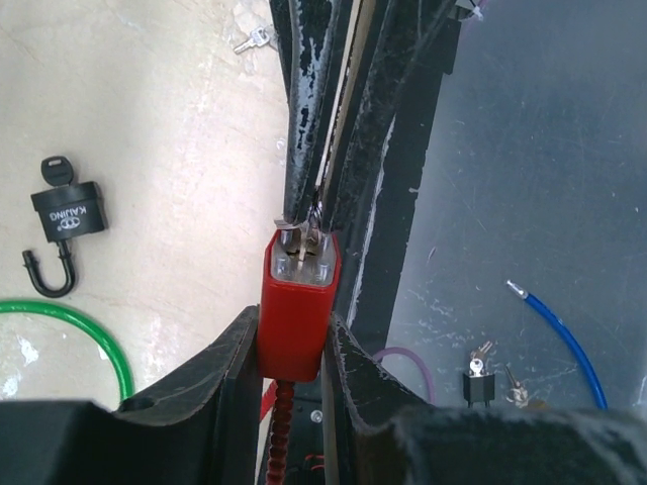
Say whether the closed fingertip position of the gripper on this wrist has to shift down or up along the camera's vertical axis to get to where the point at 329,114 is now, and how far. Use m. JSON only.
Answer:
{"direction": "up", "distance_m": 0.050}

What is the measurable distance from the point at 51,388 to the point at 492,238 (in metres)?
0.505

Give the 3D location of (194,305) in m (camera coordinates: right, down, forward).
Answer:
(-0.134, 0.066, 0.450)

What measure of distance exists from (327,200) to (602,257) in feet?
1.930

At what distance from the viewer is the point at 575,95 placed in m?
0.552

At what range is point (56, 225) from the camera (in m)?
0.398

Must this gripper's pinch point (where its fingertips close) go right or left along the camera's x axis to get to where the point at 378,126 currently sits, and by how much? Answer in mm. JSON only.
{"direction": "right", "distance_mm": 21}

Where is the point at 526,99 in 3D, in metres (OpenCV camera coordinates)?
(0.249, -0.176, 0.536)

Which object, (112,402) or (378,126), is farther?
(112,402)

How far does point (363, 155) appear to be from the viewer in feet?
0.289

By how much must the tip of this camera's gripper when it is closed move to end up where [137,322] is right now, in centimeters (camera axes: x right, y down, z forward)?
(-17.9, 5.6, 28.9)

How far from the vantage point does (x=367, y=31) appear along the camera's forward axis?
0.075m

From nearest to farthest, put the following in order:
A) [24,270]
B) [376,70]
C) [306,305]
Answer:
[376,70], [306,305], [24,270]

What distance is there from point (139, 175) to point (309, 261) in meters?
0.384

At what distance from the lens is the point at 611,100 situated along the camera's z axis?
565 mm

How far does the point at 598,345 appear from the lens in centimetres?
55.8

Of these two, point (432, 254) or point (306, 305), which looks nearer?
point (306, 305)

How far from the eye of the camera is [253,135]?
467mm

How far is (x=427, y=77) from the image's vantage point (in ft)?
1.660

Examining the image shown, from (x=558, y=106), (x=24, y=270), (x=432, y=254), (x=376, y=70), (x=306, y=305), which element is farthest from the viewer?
(x=558, y=106)

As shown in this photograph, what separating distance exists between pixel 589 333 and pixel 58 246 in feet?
2.048

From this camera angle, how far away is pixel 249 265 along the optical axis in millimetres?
464

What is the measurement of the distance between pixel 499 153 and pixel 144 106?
1.335 feet

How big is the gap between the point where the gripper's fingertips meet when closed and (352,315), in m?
0.341

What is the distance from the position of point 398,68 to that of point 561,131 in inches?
22.01

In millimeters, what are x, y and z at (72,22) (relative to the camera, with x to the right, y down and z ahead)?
(-250, -219, 426)
